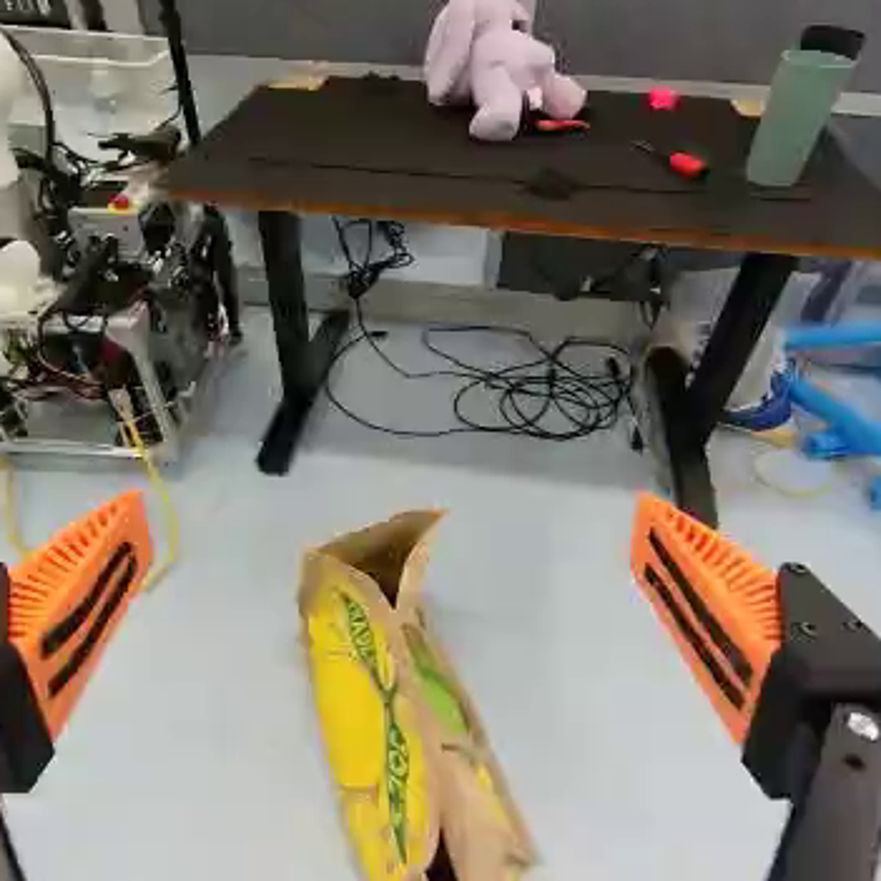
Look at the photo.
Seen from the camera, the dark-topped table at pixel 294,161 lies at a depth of 95 cm.
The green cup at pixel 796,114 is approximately 9 cm in width.
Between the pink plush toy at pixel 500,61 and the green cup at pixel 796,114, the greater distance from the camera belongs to the pink plush toy.
